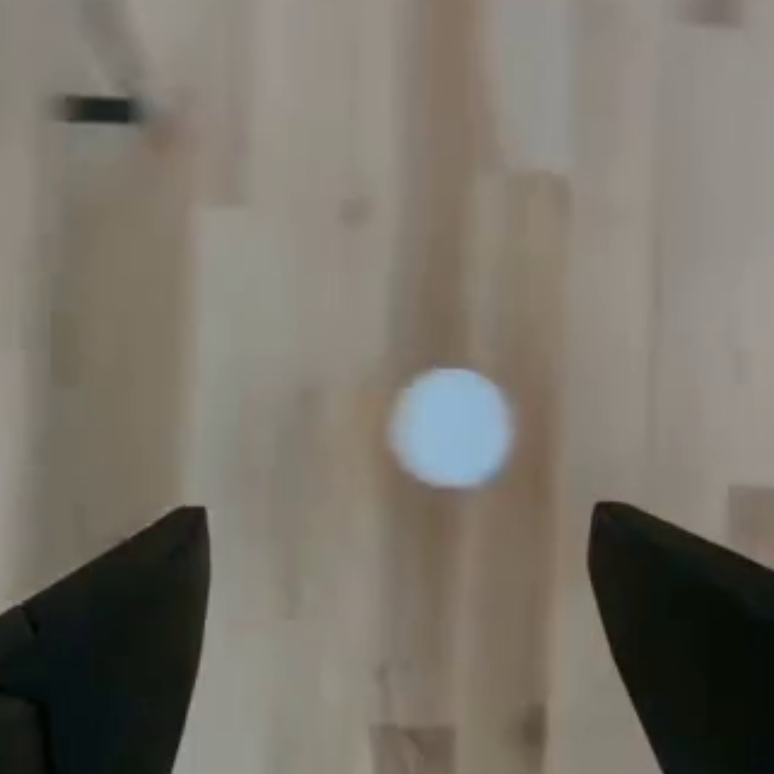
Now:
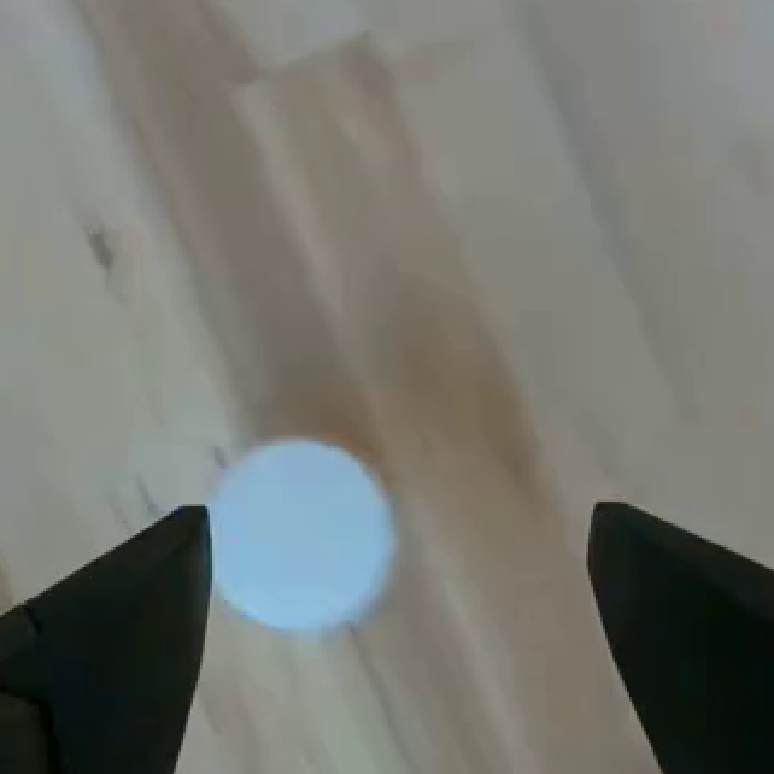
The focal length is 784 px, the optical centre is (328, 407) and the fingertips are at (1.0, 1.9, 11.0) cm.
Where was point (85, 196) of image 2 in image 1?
[360, 170]
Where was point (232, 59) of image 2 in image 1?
[487, 146]
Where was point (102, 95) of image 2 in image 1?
[401, 123]
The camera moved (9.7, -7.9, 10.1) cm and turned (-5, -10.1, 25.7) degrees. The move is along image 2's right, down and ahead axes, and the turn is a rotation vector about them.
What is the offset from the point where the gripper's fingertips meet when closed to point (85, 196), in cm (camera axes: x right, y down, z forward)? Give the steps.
Same point in image 1: (360, 170)
Lens distortion: small
With the camera's turn undone = (360, 170) rotated by (5, 10.1, -25.7) degrees = (372, 71)
Shift in x = 372 - 85 = 287 px
Pixels from centre = 372 - 328 = 44 px
Depth = (focal length * move right - pixels from centre * move ahead) / shift = (784 * 9.7 - 44 * 10.1) / 287 = (7604.8 - 444.4) / 287 = 7160.4 / 287 = 24.9 cm
Right of the camera = (x - centre x) * depth / focal length = (85 - 328) * 24.9 / 784 = -7.7 cm
Down from the camera = (y - centre y) * depth / focal length = (196 - 407) * 24.9 / 784 = -6.7 cm
From the fingertips = (right, down, depth) - fingertips = (-7.7, -6.7, 24.9) - (1.0, 1.9, 11.0) = (-8.7, -8.6, 13.9) cm
Would closing now pinch that exact spot? no
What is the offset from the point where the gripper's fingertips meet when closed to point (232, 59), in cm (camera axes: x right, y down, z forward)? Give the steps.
Same point in image 1: (487, 146)
Lens distortion: small
With the camera's turn undone = (487, 146) rotated by (5, 10.1, -25.7) degrees = (483, -22)
Shift in x = 483 - 232 = 251 px
Pixels from centre = 483 - 328 = 155 px
Depth = (focal length * move right - pixels from centre * move ahead) / shift = (784 * 9.7 - 155 * 10.1) / 251 = (7604.8 - 1565.5) / 251 = 6039.3 / 251 = 24.1 cm
Right of the camera: about -3.0 cm
Down from the camera: about -10.8 cm
From the fingertips = (right, down, depth) - fingertips = (-3.0, -10.8, 24.1) - (1.0, 1.9, 11.0) = (-4.0, -12.7, 13.1) cm
Would closing now pinch that exact spot? no
